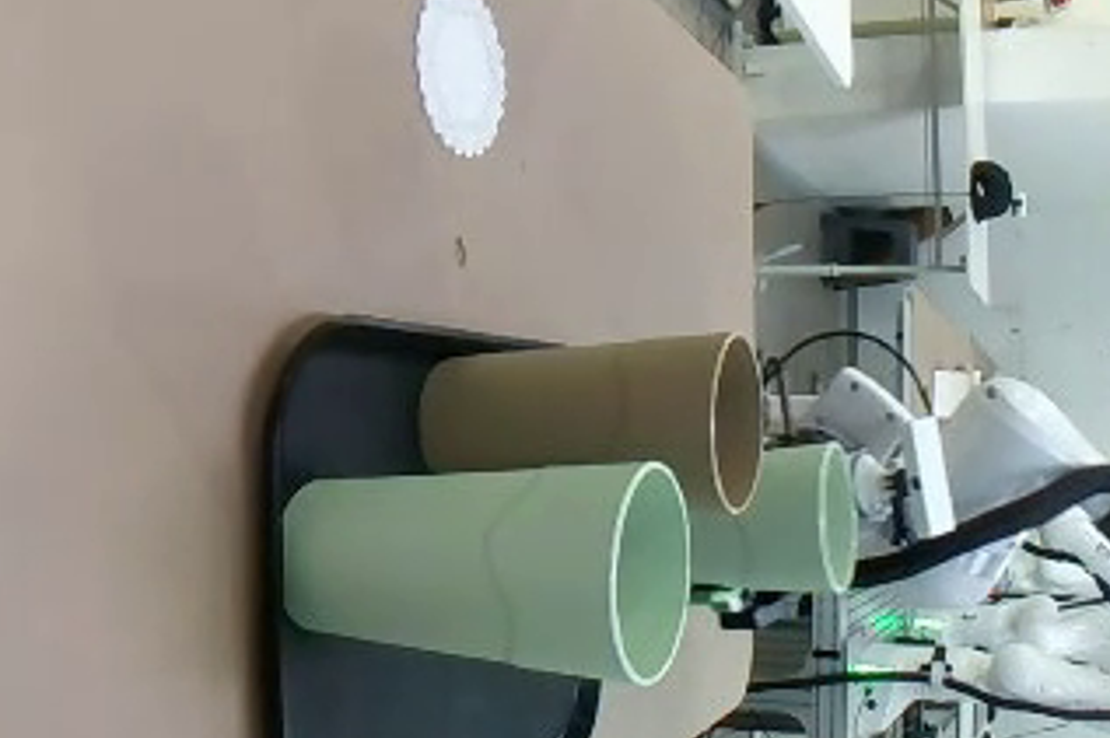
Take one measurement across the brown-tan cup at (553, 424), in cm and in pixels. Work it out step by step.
Physical span ~ 16.3 cm
Opposite edges: (421, 424), (761, 424)
Apparent span = 761 - 421 = 340 px
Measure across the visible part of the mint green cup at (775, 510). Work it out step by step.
Physical span ~ 7.0 cm
Opposite edges: (775, 452), (775, 589)
Apparent span = 589 - 452 = 137 px
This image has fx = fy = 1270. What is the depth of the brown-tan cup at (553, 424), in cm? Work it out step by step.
Depth = focal length * physical span / apparent span = 1270 * 16.3 / 340 = 60.9 cm
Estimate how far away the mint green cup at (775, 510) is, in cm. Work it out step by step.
Depth = focal length * physical span / apparent span = 1270 * 7.0 / 137 = 64.9 cm
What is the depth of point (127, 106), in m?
0.396
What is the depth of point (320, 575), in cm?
48.1
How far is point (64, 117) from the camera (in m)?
0.369
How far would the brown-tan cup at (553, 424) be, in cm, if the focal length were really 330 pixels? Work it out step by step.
Depth = focal length * physical span / apparent span = 330 * 16.3 / 340 = 15.8 cm
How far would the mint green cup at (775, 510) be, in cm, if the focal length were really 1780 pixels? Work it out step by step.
Depth = focal length * physical span / apparent span = 1780 * 7.0 / 137 = 90.9 cm
